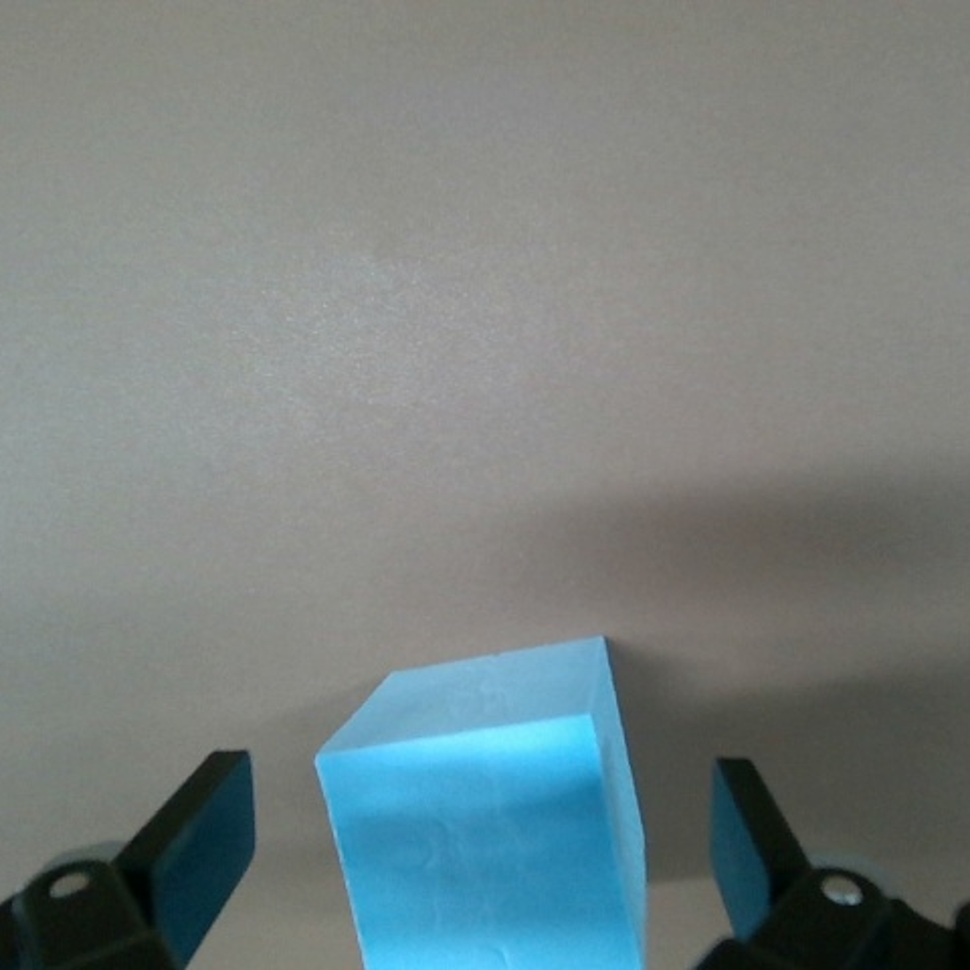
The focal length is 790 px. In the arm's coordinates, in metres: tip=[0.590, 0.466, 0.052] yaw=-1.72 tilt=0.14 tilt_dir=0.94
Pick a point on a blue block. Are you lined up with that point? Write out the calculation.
Blue block: pixel (479, 787)
Going straight down, the gripper lands at: (489, 772)
Error right in the picture ≈ 0.002 m
Error up in the picture ≈ 0.005 m
Picture right, in the arm's axes = (cos(yaw), sin(yaw)) = (cos(-1.72), sin(-1.72)) = (-0.149, -0.989)
Picture up, in the arm's axes = (-sin(yaw), cos(yaw)) = (0.989, -0.149)
Move = error right · picture right + error up · picture up = 0.002 · (-0.149, -0.989) + 0.005 · (0.989, -0.149) = (0.005, -0.003) m
Goal = tip + move = (0.590, 0.466) + (0.005, -0.003) = (0.595, 0.463) m
Distance to move = √(0.005² + (-0.003)²) = 0.006 m
Lined up (within 0.02 m)? 0.006 < 0.02, so yes
